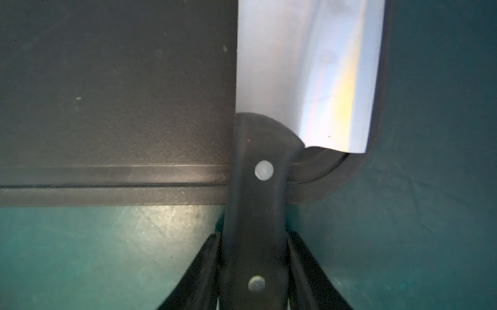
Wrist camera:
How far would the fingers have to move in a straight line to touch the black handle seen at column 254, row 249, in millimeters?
25 millimeters
